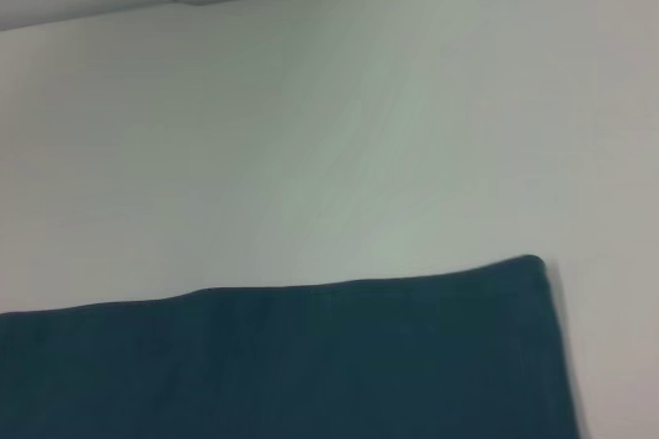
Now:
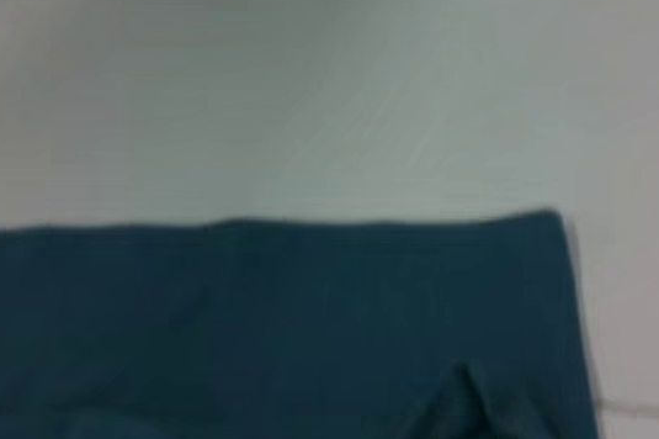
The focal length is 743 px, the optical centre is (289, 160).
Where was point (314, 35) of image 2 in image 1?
[279, 74]
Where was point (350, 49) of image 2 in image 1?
[316, 87]
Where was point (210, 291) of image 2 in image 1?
[185, 369]
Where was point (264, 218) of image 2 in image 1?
[237, 281]
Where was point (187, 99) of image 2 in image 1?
[154, 155]
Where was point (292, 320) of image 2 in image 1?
[272, 394]
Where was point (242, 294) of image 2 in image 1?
[218, 369]
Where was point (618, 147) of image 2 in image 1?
[595, 170]
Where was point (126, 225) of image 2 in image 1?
[96, 301]
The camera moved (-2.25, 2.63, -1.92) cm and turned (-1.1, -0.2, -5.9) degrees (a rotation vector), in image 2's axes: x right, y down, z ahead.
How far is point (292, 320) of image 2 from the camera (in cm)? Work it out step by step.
Match in image 1: (272, 394)
Lens distortion: small
Without the rotation = (272, 394) rotated by (1.1, 0.2, 5.9) degrees = (252, 376)
Shift in y = 376 − 320 = 56 px
Pixels from centre = 376 − 160 = 216 px
Depth = (focal length × move down − pixels from centre × move ahead) ÷ shift = (743 × 2.63 − 216 × (-1.92)) ÷ 56 = (1954.09 − (-414.72)) ÷ 56 = 2368.81 ÷ 56 = 42.3 cm
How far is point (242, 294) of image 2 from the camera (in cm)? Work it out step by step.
Match in image 1: (218, 369)
Lens distortion: small
Without the rotation = (218, 369) rotated by (1.1, 0.2, 5.9) degrees = (201, 345)
Shift in y = 345 − 294 = 51 px
Pixels from centre = 345 − 160 = 185 px
Depth = (focal length × move down − pixels from centre × move ahead) ÷ shift = (743 × 2.63 − 185 × (-1.92)) ÷ 51 = (1954.09 − (-355.2)) ÷ 51 = 2309.29 ÷ 51 = 45.3 cm
